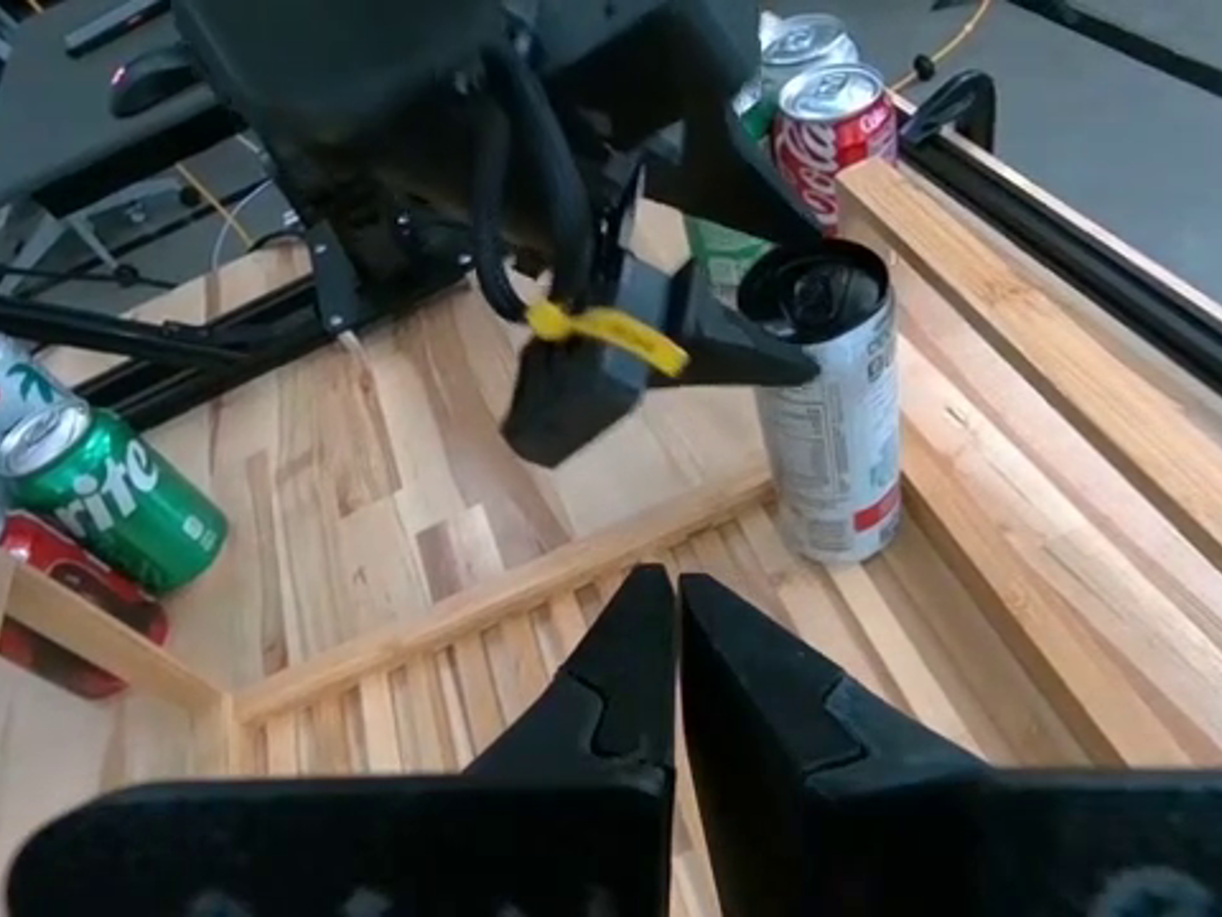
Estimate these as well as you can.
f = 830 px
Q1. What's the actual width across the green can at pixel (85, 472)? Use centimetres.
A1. 6.3 centimeters

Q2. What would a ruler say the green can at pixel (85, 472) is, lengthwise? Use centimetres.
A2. 12.8 centimeters

